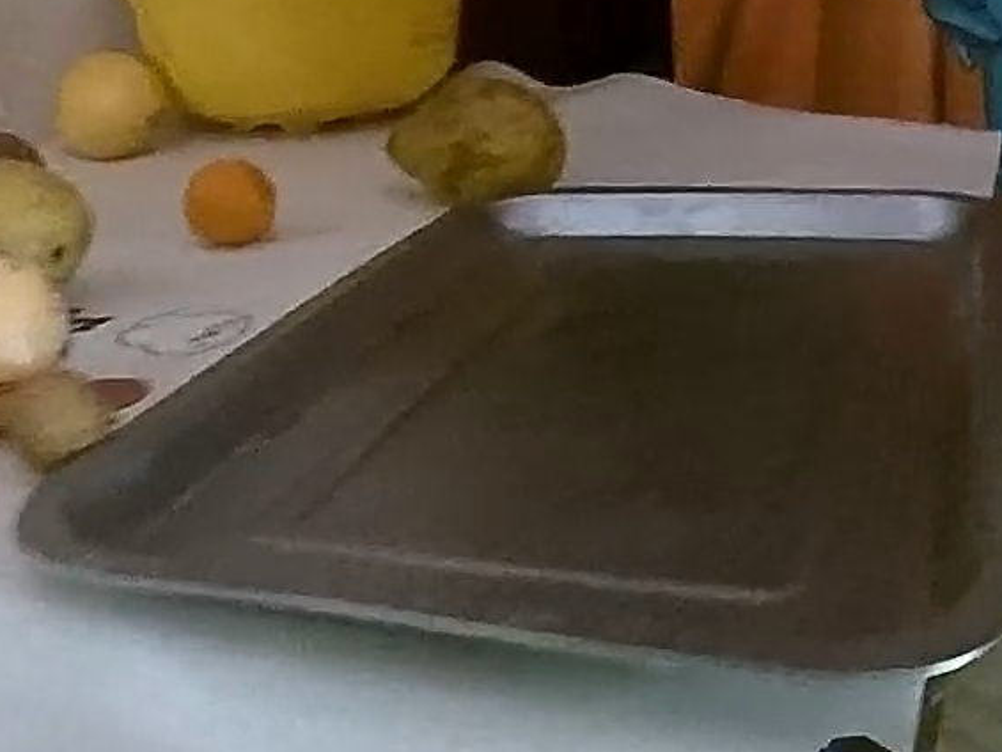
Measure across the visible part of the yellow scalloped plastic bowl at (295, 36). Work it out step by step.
Physical size ≈ 16.8 cm
Edge pixels: (139, 35), (458, 27)
Apparent size = √((458 - 139)² + (35 - 27)²) = 319 px
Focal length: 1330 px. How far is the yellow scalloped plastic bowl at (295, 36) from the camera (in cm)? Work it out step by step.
Distance = focal length · physical size / apparent size = 1330 · 16.8 / 319 = 70.0 cm
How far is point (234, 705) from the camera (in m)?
0.233
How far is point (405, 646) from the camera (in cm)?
24.5
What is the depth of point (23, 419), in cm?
31.3
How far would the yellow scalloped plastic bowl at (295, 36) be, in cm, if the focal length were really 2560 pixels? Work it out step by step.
Distance = focal length · physical size / apparent size = 2560 · 16.8 / 319 = 134.8 cm
